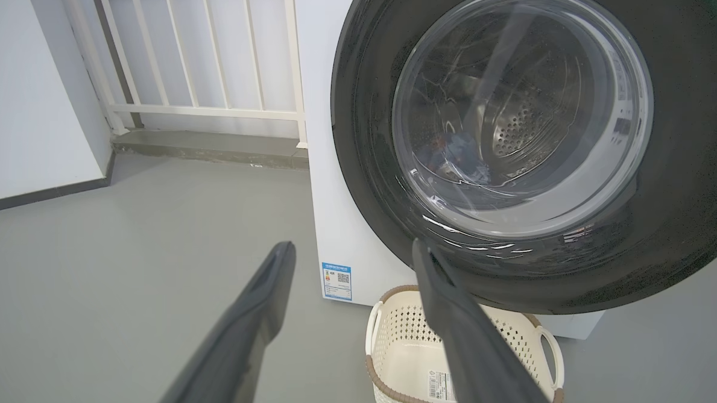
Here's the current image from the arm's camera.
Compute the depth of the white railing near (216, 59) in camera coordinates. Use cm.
126.2 centimeters
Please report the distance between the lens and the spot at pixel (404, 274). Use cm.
57.9 centimeters
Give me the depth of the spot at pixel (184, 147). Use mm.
1450 millimeters
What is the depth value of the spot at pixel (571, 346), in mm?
569 millimeters
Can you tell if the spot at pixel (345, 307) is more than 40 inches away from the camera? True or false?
False
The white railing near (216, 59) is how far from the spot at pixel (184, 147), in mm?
471 millimeters
